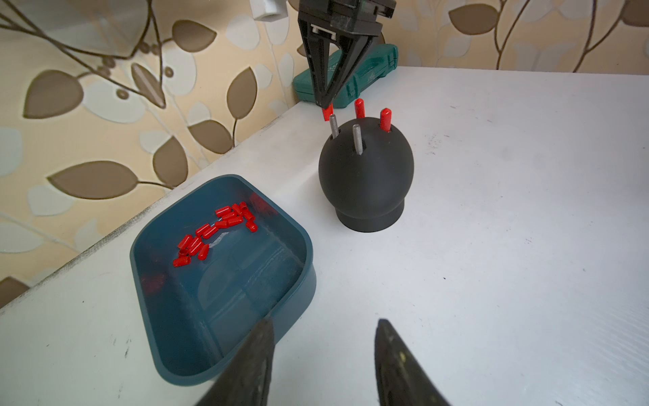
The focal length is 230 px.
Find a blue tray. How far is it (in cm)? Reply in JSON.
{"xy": [310, 278], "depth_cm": 22.5}
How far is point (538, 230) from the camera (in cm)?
24.8
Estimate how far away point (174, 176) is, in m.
0.51
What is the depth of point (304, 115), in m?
0.58
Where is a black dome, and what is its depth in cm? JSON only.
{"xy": [365, 183], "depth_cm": 23.9}
